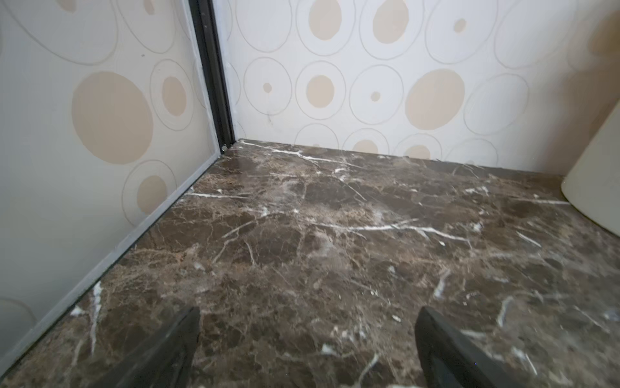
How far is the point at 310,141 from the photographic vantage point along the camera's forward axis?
50.2cm

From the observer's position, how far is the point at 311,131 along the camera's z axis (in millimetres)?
490

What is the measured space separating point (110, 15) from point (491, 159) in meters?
0.667

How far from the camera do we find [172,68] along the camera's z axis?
358mm

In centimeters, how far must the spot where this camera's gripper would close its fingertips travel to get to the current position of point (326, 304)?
12.0

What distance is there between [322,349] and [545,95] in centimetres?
54.8

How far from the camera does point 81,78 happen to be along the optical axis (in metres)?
0.235

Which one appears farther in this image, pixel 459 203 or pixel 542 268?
pixel 459 203

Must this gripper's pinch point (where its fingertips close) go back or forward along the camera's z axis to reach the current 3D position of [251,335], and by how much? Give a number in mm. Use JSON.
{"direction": "forward", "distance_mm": 87}

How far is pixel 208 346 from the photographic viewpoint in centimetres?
17.4

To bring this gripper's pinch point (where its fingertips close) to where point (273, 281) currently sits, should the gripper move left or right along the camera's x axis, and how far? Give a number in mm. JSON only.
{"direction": "left", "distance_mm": 34}

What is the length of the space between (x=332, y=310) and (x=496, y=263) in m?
0.200

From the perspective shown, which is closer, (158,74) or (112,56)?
(112,56)

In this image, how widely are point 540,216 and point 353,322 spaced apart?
13.07 inches

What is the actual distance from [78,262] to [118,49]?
24.5 centimetres

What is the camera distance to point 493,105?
1.350 feet

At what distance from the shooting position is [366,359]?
0.171 m

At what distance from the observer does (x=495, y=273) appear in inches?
9.34

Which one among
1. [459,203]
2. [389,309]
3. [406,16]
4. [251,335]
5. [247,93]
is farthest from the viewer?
[247,93]

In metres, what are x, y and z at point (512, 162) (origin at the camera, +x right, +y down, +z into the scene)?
(0.433, -0.062, 0.456)

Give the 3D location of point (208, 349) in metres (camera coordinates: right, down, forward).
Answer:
(-0.079, 0.116, 0.173)

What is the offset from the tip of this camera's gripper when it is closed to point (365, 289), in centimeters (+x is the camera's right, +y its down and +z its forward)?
(5.8, 3.9, 12.2)

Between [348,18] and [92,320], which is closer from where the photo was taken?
[92,320]

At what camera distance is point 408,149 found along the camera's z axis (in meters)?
0.475

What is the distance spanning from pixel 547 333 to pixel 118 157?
49.6cm

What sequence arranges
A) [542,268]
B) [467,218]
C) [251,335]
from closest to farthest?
[251,335]
[542,268]
[467,218]

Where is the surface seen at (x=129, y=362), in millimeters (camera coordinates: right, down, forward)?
(-52, 46, 63)
